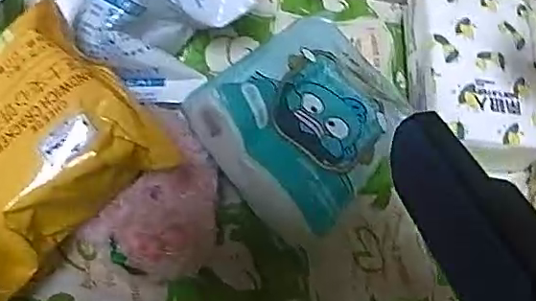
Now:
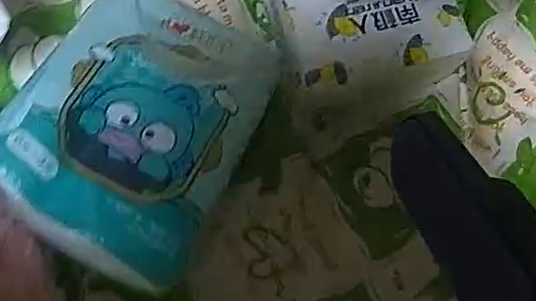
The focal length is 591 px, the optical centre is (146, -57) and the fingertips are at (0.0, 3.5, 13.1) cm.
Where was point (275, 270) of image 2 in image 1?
[370, 267]
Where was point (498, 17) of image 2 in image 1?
out of view
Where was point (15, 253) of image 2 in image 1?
[203, 182]
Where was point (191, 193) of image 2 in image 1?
[351, 174]
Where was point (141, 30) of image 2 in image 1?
[332, 51]
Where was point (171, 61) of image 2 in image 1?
[351, 80]
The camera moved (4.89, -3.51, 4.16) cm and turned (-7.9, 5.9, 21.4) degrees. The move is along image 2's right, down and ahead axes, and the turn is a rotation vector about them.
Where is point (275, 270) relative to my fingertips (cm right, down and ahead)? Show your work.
Match in image 1: (370, 267)
Lens distortion: significant, but it mostly cancels in the depth
With the camera's turn undone = (370, 267) rotated by (7.9, -5.9, -21.4) degrees = (373, 78)
Shift in y = 78 − 270 = -192 px
Pixels from centre = 78 − (-57) = 135 px
Depth = (focal length × move down − pixels from centre × move ahead) / shift = (591 × (-3.51) − 135 × 4.16) / (-192) = (-2074.41 − 561.6) / (-192) = -2636.01 / (-192) = 13.7 cm
Right of the camera ≈ 3.4 cm
Down from the camera ≈ 8.7 cm
From the fingertips = (right, down, depth) − fingertips = (3.4, 8.7, 13.7) − (0.0, 3.5, 13.1) = (3.4, 5.2, 0.6) cm
Between the fingers? no
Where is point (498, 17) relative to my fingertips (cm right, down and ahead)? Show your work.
Match in image 1: out of view, so can't triangulate
Estimated depth ≈ 16.7 cm
Right of the camera ≈ 11.5 cm
Down from the camera ≈ 2.4 cm
From the fingertips = (right, down, depth) − fingertips = (11.5, 2.4, 16.7) − (0.0, 3.5, 13.1) = (11.5, -1.1, 3.6) cm
Between the fingers? no
